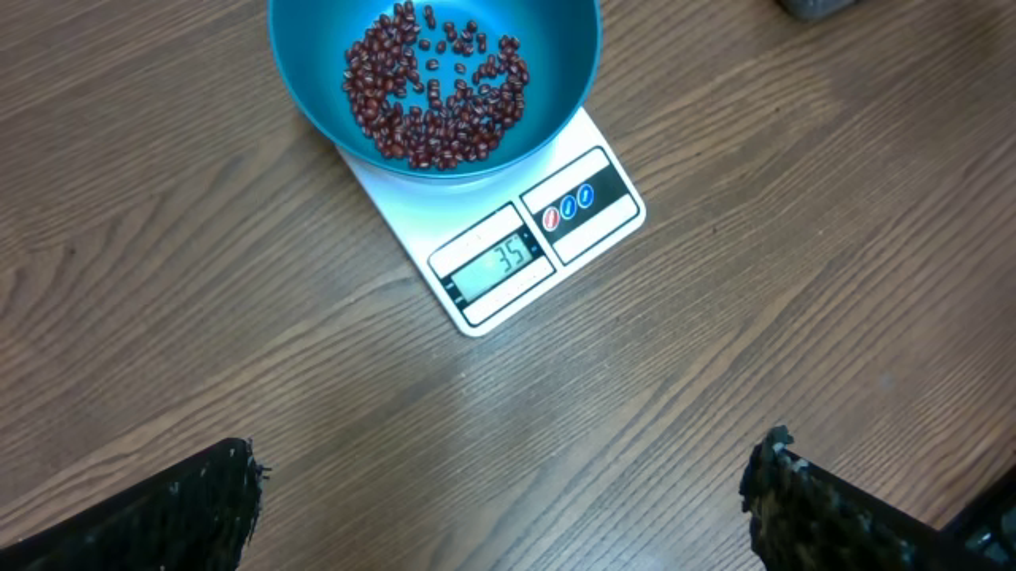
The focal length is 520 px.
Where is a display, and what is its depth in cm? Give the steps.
Position in the image: (505, 259)
Edges: (459, 289), (524, 246)
Apparent size = sqrt((524 - 459)^2 + (289 - 246)^2) = 78 px
Actual size ≈ 5.0 cm
Distance = focal length * actual size / apparent size = 520 * 5.0 / 78 = 33.3 cm
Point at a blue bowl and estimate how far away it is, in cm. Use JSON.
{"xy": [315, 26], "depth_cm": 28.5}
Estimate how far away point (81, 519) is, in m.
0.064
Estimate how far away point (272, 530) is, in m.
0.315
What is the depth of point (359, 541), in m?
0.321
